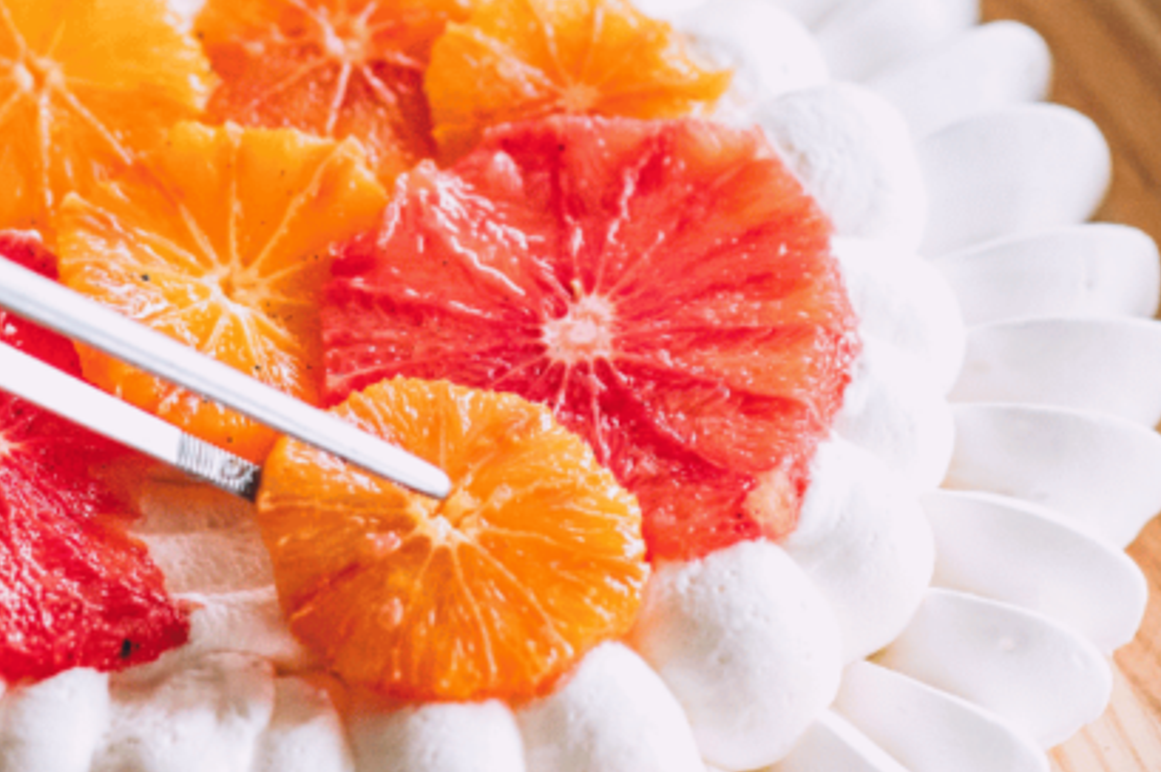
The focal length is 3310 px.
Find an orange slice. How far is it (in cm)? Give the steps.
Pixel: (452, 552)
Opposite edges: (262, 535), (642, 560)
Span in the image = sqrt((642 - 262)**2 + (560 - 535)**2) = 381 px
Physical span ~ 6.2 cm
Distance = focal length * physical span / span in the image = 3310 * 6.2 / 381 = 53.9 cm
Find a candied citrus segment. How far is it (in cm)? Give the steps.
Pixel: (620, 305)
Opposite edges: (381, 225), (841, 384)
Span in the image = sqrt((841 - 381)**2 + (384 - 225)**2) = 487 px
Physical span ~ 8.3 cm
Distance = focal length * physical span / span in the image = 3310 * 8.3 / 487 = 56.4 cm
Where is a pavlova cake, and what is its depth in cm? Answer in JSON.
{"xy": [390, 234], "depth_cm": 57.1}
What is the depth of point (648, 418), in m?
0.56
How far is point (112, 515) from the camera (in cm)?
56.0
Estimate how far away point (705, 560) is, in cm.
55.0
